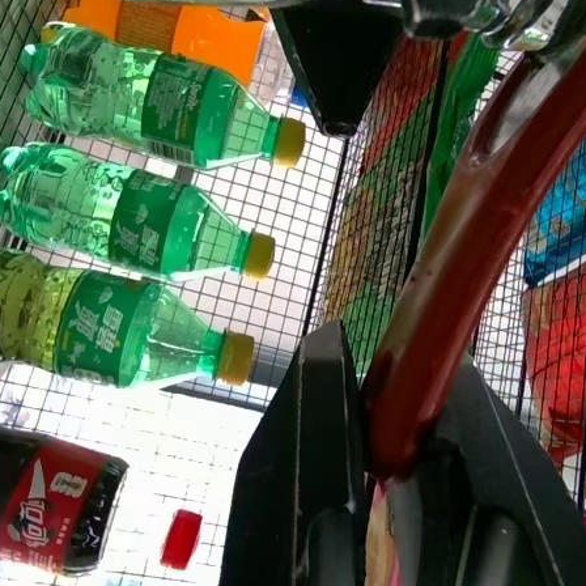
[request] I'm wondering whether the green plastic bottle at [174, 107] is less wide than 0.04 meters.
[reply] no
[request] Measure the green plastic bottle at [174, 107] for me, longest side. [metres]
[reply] 0.161 meters
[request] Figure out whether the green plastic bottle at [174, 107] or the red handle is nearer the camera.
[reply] the red handle
